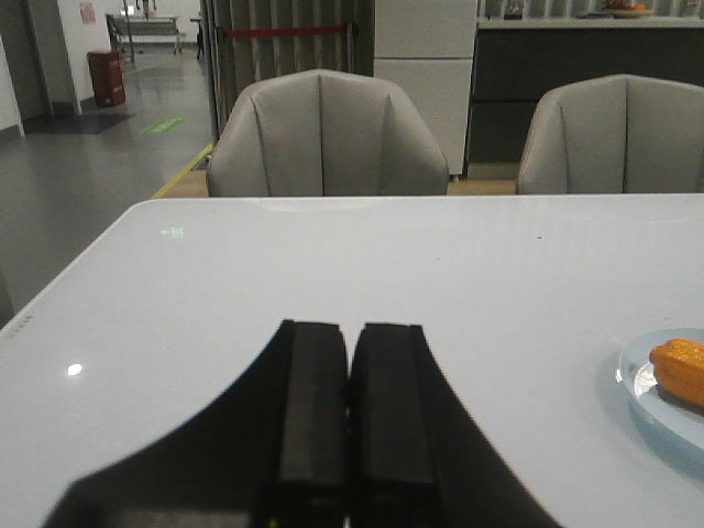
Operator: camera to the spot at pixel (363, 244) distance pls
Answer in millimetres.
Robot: 759
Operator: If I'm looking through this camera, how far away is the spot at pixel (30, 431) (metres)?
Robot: 0.429
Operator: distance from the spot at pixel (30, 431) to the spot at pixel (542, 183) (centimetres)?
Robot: 91.4
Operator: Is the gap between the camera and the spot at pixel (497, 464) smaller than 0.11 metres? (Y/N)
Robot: Y
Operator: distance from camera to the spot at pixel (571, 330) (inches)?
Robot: 21.7
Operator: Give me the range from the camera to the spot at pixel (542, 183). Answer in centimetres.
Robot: 104.6
